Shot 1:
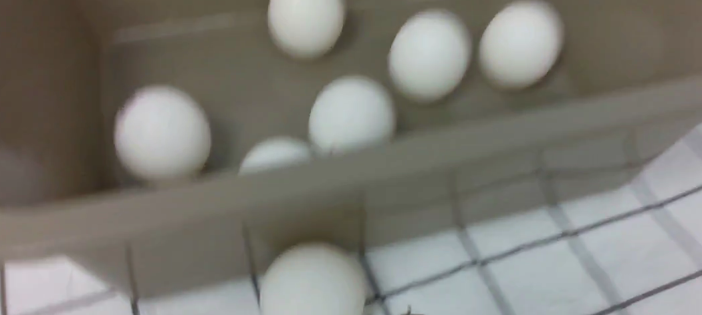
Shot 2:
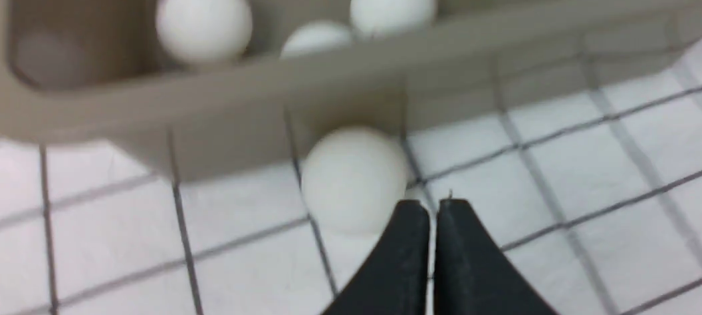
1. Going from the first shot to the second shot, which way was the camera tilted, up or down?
Down.
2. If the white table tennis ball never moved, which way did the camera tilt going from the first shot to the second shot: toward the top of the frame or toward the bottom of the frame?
Toward the bottom of the frame.
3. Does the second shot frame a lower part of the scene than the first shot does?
Yes.
